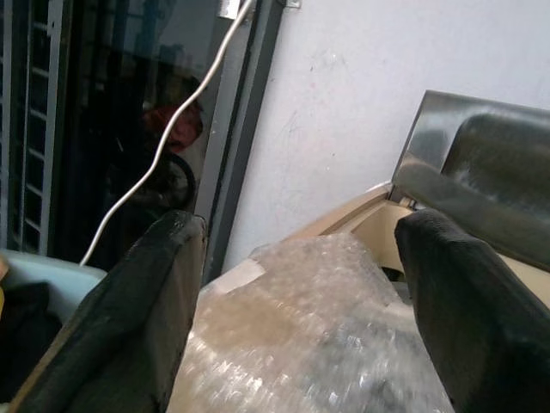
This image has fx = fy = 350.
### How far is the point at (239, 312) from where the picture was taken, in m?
It's roughly 0.204 metres from the lens.

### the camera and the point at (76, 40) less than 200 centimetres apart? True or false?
true

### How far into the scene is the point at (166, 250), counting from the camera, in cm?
7.2 centimetres, roughly.

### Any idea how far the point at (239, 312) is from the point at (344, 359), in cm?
That's roughly 6.5 centimetres.

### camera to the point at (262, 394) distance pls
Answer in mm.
Its depth is about 164 millimetres.

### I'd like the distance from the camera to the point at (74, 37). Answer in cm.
Depth: 106.7 centimetres.

